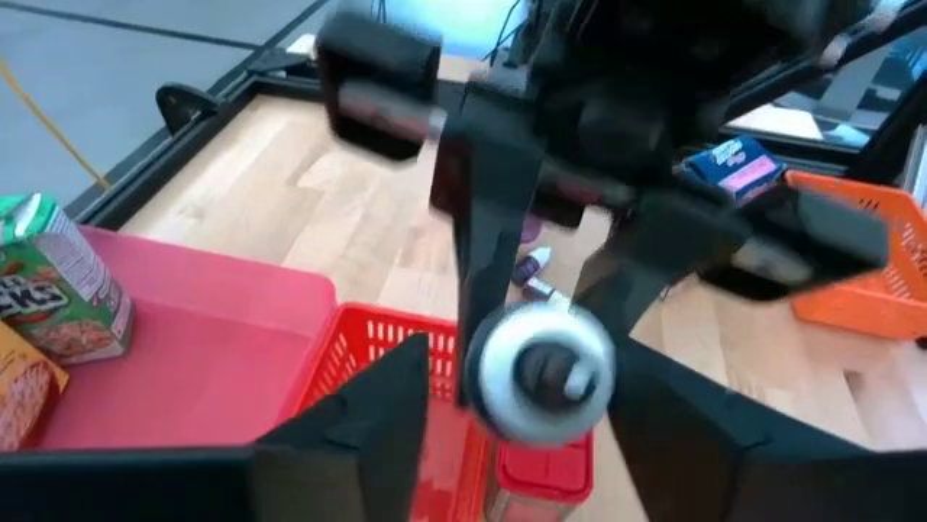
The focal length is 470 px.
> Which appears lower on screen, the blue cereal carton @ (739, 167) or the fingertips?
the fingertips
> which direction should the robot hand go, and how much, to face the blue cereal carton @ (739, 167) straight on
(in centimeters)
right by 18.6 and up by 0.7
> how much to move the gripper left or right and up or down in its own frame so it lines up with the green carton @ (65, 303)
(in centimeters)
left by 26.1 and down by 6.6
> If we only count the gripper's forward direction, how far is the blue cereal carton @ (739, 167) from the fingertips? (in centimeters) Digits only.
24.5
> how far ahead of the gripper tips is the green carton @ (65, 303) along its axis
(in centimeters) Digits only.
16.6
